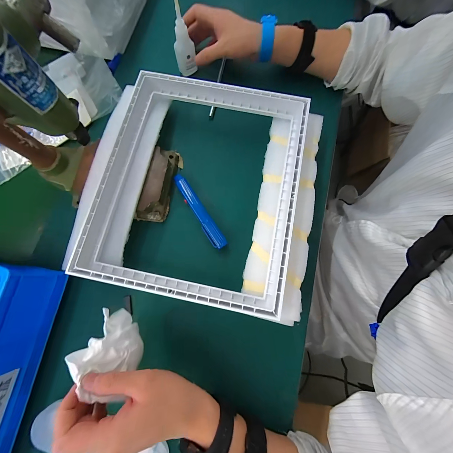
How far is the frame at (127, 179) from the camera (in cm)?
29.0
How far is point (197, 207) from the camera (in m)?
0.320
